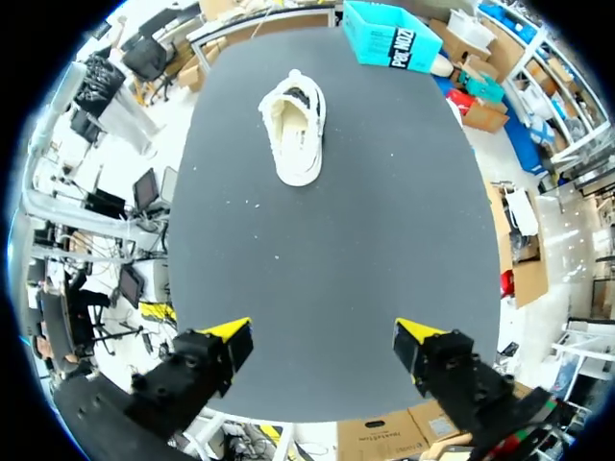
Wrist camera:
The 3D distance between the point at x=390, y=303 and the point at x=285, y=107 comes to 389mm.
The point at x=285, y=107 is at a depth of 300mm.
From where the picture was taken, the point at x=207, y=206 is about 342mm away.
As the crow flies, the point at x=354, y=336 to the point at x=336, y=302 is 66mm.
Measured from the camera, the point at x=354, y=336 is 302mm away.
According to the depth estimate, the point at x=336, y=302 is 311mm from the camera.
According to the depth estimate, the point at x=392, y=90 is 364mm from the camera.
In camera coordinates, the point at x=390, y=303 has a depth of 307mm.
